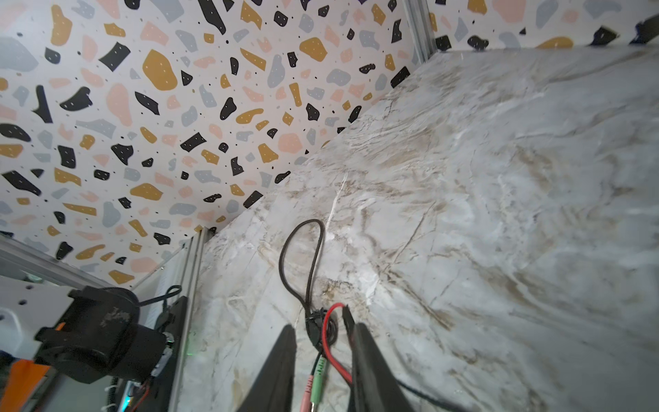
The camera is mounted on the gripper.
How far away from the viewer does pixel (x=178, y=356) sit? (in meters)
0.352 m
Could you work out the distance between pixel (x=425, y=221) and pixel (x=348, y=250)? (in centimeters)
10.3 cm
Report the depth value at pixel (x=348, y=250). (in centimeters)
31.3 cm
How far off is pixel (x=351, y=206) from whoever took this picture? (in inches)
14.4 in
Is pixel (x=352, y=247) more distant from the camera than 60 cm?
No
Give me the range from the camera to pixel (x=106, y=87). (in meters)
0.452 m
